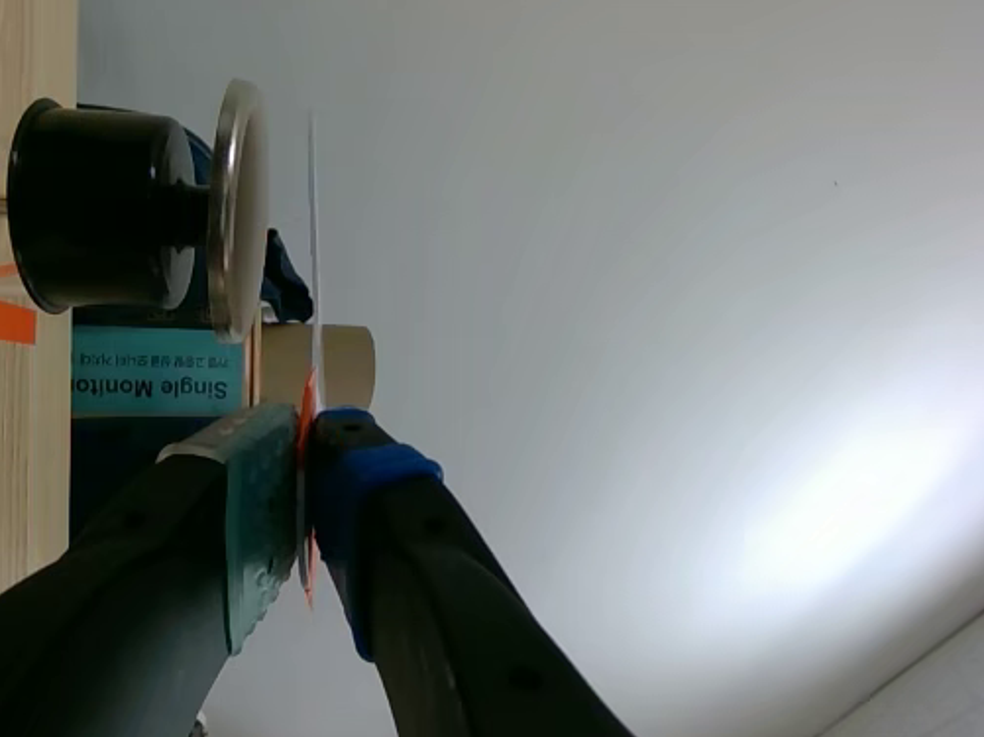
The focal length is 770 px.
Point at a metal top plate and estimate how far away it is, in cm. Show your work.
Location: (236, 215)
Endpoints: (233, 339), (243, 81)
Span in pixels = √((243 - 233)² + (339 - 81)²) = 258 px
Real span ≈ 4.5 cm
Depth = focal length × real span / span in pixels = 770 × 4.5 / 258 = 13.4 cm
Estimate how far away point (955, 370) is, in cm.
117.4
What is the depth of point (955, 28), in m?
0.817
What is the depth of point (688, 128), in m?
0.901
